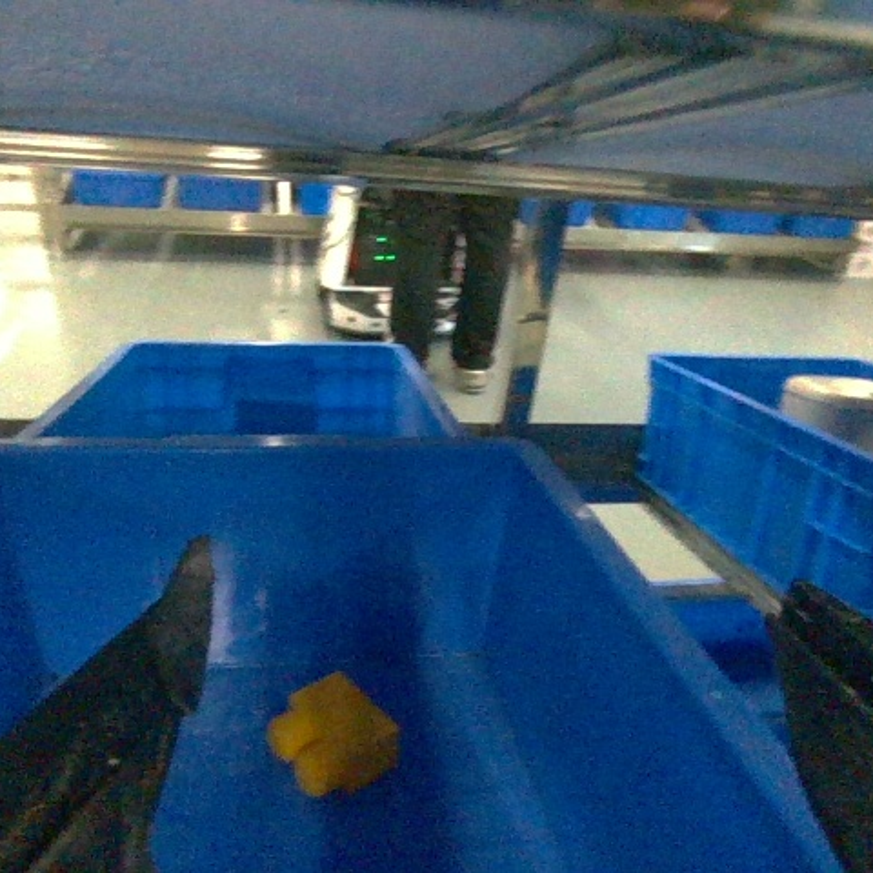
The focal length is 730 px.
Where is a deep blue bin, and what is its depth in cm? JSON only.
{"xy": [157, 390], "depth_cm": 86.7}
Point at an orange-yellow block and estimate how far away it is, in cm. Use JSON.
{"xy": [339, 741], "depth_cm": 42.3}
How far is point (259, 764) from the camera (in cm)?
43.8
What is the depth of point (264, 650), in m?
0.511
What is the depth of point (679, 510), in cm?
87.8
